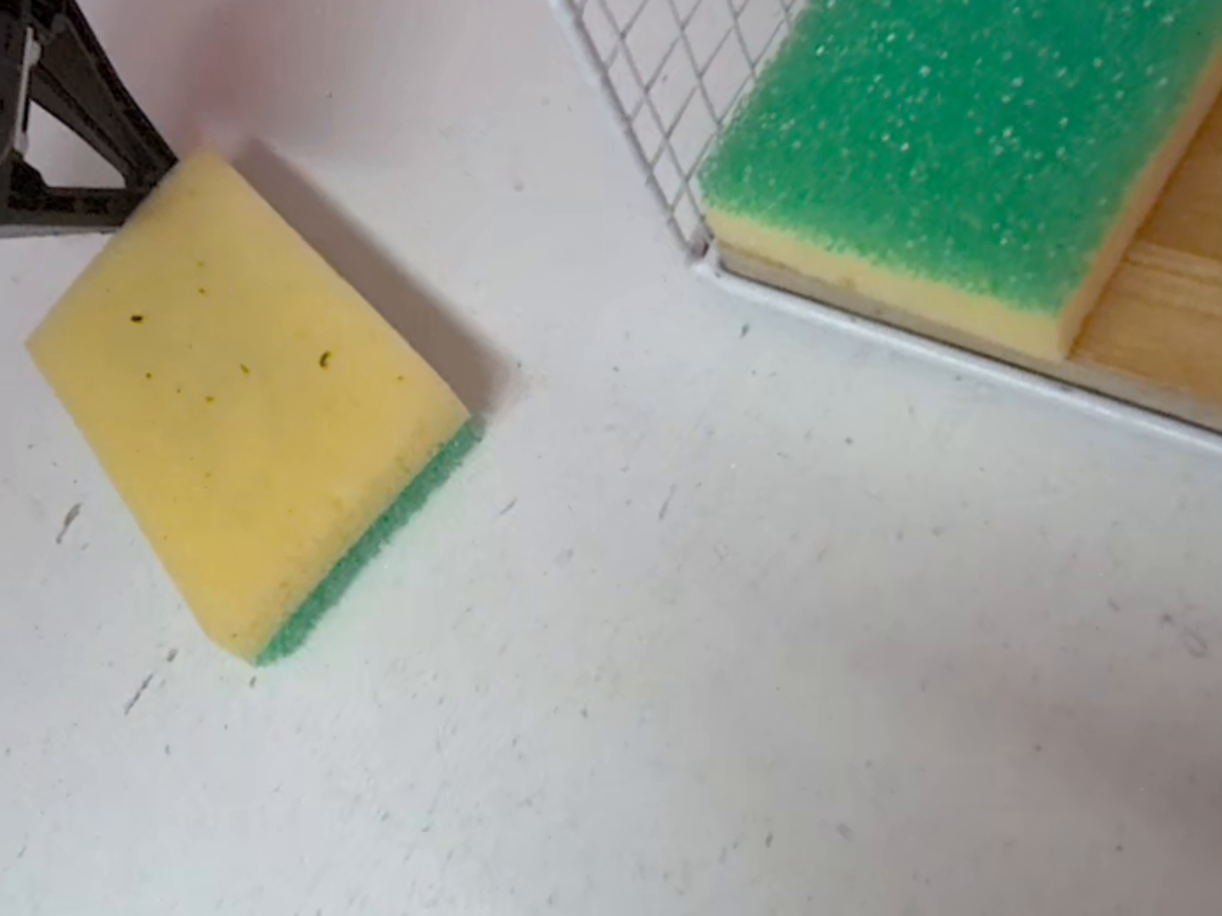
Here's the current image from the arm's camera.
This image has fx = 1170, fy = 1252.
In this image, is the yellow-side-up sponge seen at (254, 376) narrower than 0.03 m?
nope
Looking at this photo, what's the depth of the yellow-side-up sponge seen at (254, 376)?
From the lens, the yellow-side-up sponge seen at (254, 376) is about 0.269 m away.
